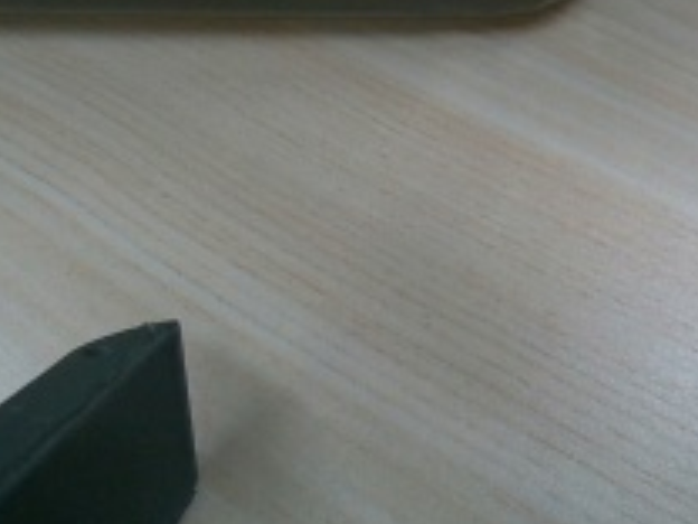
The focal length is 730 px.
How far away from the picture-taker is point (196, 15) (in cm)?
14.8

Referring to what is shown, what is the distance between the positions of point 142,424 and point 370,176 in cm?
6.1

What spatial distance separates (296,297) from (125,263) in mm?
28

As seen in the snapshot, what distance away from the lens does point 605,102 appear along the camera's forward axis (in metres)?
0.125

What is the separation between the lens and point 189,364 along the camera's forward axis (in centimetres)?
11.0

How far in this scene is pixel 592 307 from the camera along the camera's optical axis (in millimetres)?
106

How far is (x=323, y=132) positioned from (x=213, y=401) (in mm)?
50

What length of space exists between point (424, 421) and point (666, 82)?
0.076m

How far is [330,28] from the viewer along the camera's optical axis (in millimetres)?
142

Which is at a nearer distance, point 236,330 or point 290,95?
point 236,330

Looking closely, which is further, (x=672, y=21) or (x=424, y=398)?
(x=672, y=21)

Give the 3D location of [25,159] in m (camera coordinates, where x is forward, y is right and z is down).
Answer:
(0.135, -0.054, -0.017)

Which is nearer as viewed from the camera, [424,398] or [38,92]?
[424,398]

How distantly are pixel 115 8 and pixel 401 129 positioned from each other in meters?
0.061

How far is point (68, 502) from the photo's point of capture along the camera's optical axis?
0.214ft

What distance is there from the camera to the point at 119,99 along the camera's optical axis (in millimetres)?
139

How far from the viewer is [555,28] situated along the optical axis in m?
0.135

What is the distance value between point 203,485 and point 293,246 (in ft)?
0.126

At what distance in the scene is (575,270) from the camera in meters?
0.109

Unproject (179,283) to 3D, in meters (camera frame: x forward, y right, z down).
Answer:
(0.118, -0.025, 0.004)

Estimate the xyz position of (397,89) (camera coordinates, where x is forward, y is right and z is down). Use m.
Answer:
(0.132, 0.009, -0.031)
